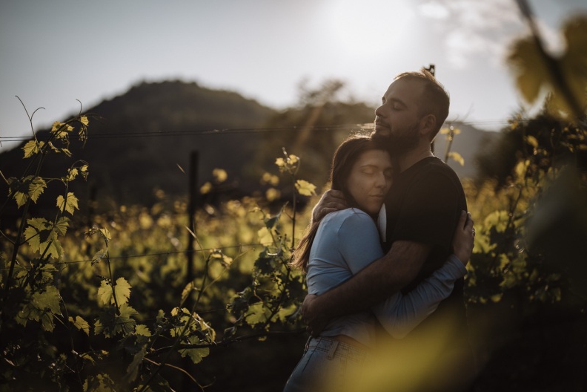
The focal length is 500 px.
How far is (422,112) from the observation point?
229 centimetres

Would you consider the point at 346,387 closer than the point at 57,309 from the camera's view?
Yes

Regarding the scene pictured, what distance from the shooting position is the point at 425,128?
2292mm

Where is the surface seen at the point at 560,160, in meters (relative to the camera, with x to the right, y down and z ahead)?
(1.95, -0.26, 3.68)

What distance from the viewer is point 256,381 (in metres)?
4.52

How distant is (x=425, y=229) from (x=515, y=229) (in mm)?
2264

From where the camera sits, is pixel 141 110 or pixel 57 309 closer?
pixel 57 309

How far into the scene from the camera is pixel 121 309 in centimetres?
236

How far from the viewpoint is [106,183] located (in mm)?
15040

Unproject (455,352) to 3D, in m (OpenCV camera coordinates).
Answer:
(0.69, 0.66, 2.14)

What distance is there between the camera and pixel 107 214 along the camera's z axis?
7.22 meters

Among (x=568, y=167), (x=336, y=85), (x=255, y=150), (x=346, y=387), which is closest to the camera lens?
(x=346, y=387)

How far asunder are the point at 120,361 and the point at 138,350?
225 millimetres

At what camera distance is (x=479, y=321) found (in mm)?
4263

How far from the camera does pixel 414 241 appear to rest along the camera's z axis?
1.86 m

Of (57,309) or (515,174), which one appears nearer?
(57,309)

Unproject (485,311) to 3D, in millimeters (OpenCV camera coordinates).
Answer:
(1618, 970, 4239)

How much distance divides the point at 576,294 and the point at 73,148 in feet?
11.2

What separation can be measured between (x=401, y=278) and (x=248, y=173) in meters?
44.6

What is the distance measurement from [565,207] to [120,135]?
211cm

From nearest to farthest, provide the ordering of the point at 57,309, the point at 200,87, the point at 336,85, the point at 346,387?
the point at 346,387 < the point at 57,309 < the point at 336,85 < the point at 200,87

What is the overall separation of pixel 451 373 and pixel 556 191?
90 cm

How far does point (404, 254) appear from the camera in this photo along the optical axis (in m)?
1.85
